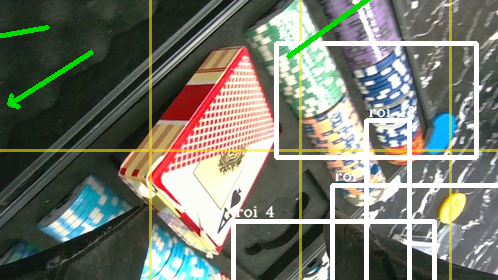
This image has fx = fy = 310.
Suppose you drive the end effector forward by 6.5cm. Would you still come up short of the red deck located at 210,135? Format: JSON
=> {"estimate": false}
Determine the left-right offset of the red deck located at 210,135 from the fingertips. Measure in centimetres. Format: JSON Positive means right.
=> {"right_cm": -1.2}
